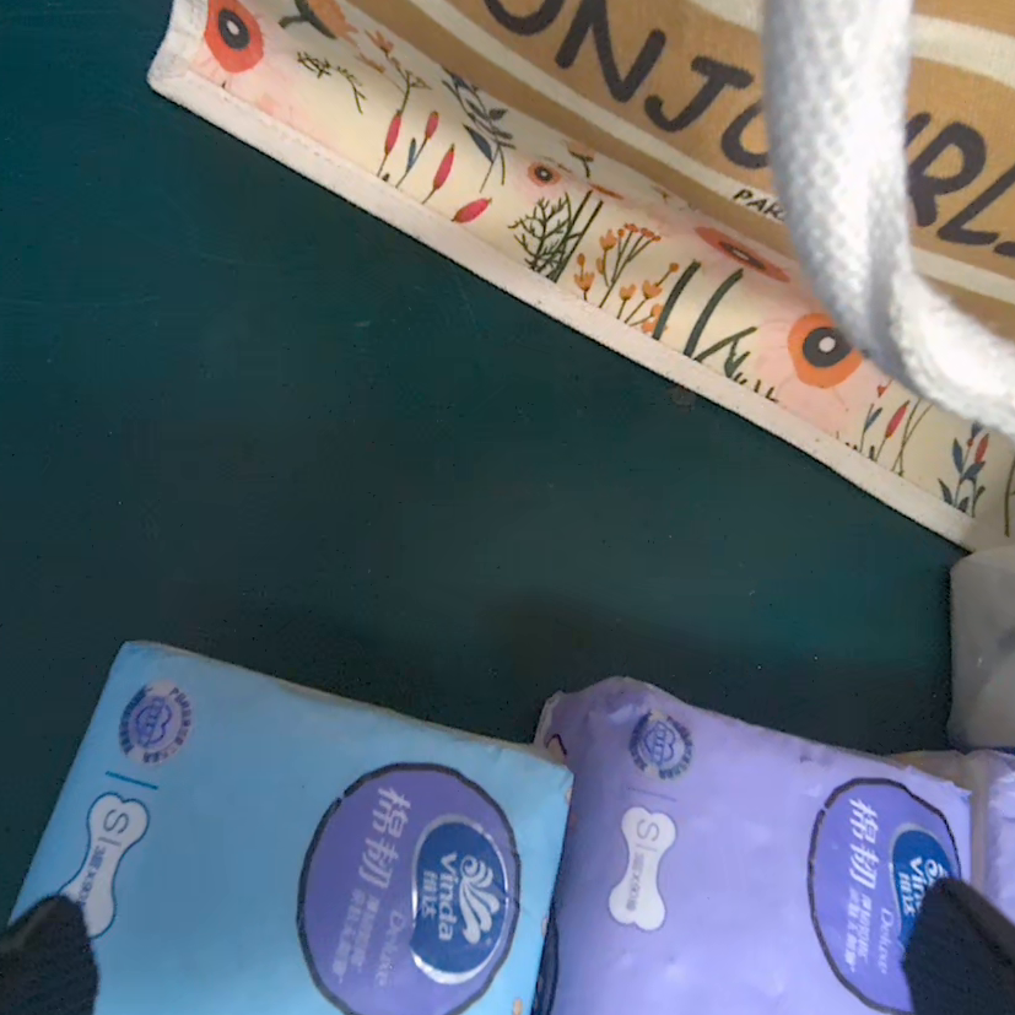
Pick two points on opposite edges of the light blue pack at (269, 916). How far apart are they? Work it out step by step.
Actual size ~ 9.5 cm
Edge pixels: (36, 851), (533, 991)
Size in pixels = sqrt((533 - 36)**2 + (991 - 851)**2) = 516 px
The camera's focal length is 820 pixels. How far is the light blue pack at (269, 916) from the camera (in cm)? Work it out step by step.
Depth = focal length * actual size / size in pixels = 820 * 9.5 / 516 = 15.1 cm
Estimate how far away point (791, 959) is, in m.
0.172
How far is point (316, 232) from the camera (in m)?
0.266
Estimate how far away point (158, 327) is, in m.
0.243
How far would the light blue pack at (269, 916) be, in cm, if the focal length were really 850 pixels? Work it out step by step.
Depth = focal length * actual size / size in pixels = 850 * 9.5 / 516 = 15.6 cm
